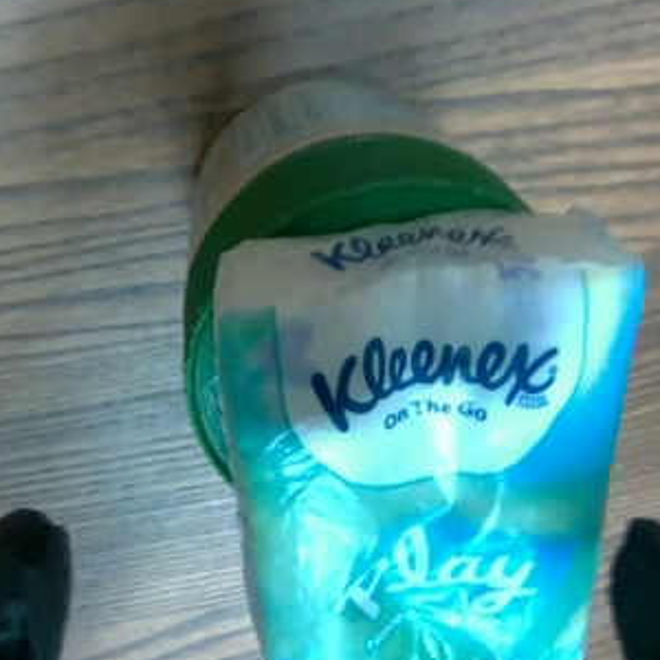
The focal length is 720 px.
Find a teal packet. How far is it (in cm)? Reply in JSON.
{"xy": [427, 337], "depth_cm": 8.7}
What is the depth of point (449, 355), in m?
0.09
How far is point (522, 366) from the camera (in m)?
0.09
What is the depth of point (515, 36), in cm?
17.5
